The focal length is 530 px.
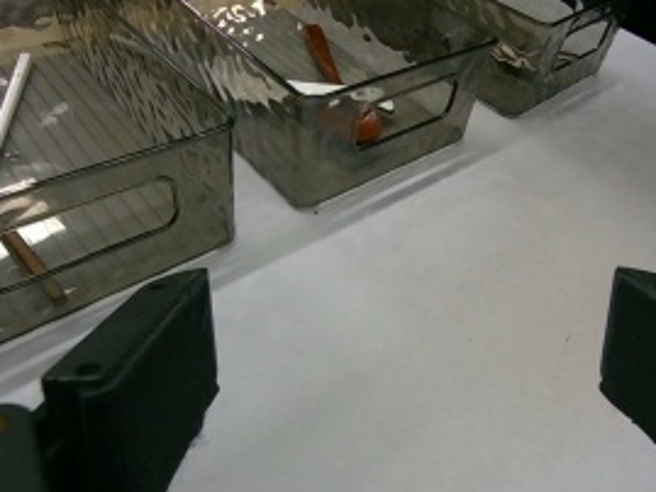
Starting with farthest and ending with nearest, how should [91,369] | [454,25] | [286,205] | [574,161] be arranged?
[574,161] > [454,25] > [286,205] > [91,369]

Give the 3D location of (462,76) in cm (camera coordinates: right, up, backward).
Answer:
(8.4, 10.5, -32.6)

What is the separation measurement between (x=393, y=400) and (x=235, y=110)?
19.5 centimetres

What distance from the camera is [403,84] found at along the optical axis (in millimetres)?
295

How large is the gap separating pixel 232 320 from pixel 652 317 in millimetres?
206

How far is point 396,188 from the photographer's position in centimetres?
34.0

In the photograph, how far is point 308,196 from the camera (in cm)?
30.9

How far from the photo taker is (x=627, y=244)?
0.323 metres

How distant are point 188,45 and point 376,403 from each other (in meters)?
0.246

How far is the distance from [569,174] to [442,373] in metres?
0.203

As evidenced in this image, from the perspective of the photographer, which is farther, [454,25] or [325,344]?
[454,25]

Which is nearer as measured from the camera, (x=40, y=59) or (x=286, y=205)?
(x=286, y=205)

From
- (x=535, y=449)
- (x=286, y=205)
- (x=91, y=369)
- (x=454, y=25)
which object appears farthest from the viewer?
(x=454, y=25)

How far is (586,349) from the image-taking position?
10.43 inches

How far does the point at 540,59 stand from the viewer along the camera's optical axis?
373mm

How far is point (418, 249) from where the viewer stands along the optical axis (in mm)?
305

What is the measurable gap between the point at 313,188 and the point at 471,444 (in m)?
0.161

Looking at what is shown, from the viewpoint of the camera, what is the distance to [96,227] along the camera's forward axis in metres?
0.292

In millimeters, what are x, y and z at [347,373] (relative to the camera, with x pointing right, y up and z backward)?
(9, -60, -246)

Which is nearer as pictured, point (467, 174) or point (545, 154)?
point (467, 174)

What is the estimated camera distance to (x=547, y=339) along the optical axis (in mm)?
267

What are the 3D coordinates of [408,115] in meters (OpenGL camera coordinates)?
(0.061, 0.098, -0.396)

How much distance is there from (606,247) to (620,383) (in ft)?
0.853
